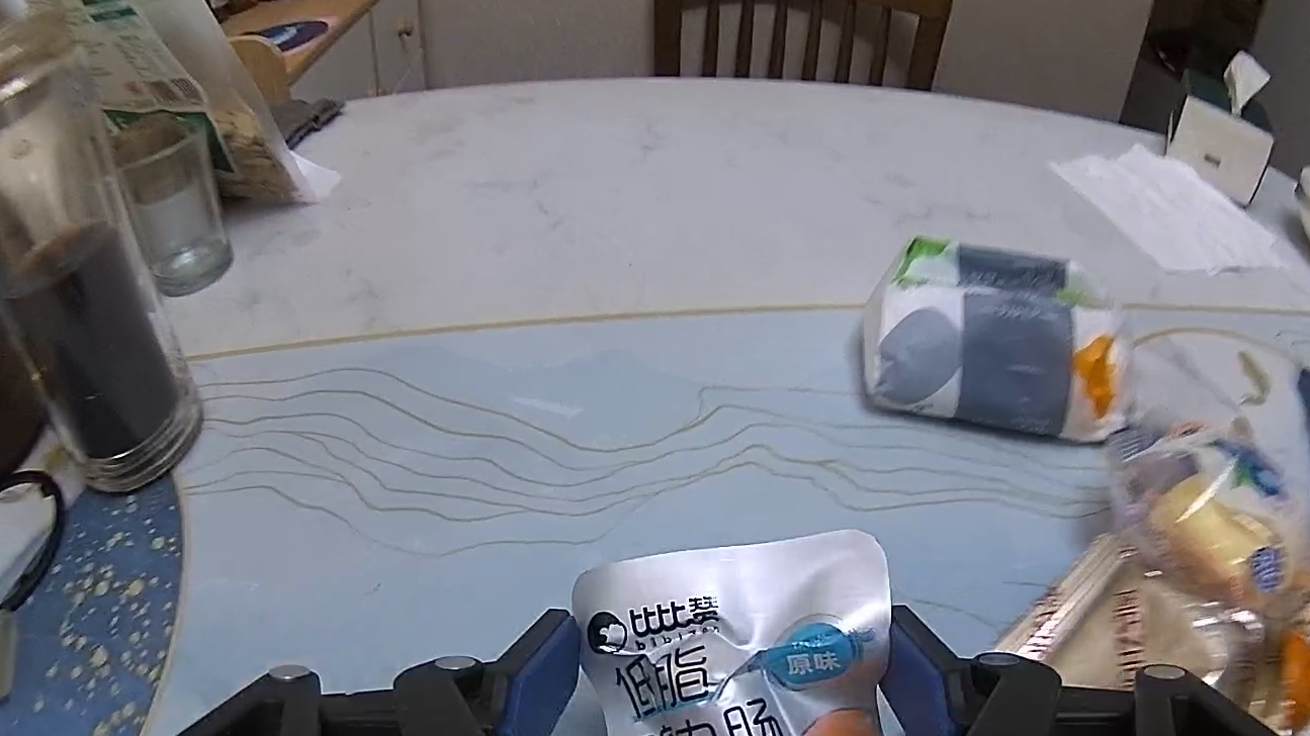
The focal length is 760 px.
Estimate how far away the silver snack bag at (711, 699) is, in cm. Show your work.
True span ≈ 5.3 cm
Edges: (603, 710), (877, 684)
Apparent span = √((877 − 603)² + (710 − 684)²) = 275 px
Depth = focal length × true span / apparent span = 760 × 5.3 / 275 = 14.6 cm
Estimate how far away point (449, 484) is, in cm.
24.6
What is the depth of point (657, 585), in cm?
14.6
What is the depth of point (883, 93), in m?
0.558
